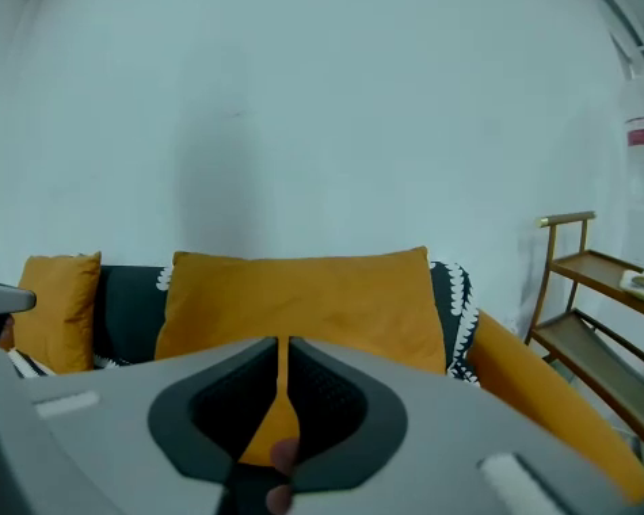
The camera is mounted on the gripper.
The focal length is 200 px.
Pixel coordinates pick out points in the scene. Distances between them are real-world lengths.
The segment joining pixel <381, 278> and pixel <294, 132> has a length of 0.35 meters.
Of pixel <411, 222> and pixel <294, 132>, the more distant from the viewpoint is pixel <411, 222>.
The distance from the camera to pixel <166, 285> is 0.43 meters.
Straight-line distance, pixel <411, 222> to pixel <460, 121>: 0.28 meters.
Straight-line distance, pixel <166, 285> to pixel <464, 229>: 0.77 meters.
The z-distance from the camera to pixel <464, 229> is 0.48 meters.
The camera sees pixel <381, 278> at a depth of 0.35 meters.
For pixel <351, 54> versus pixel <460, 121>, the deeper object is pixel <460, 121>.
